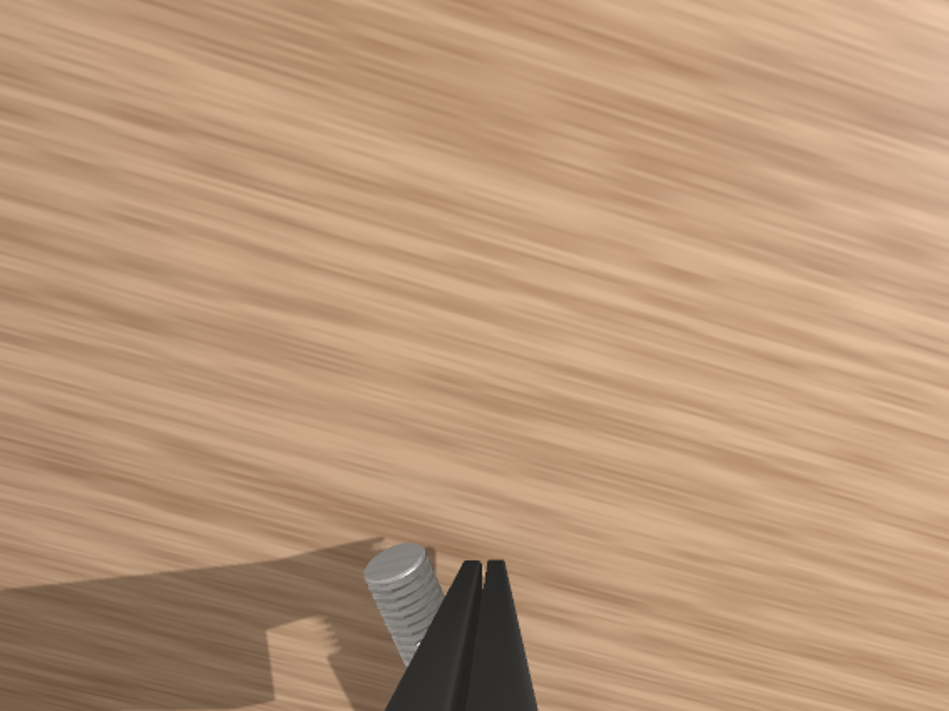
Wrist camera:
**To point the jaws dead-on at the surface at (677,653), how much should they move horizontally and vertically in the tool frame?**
Right: 3.8 cm / down: 2.4 cm.

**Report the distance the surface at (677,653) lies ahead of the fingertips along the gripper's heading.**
0.9 cm.

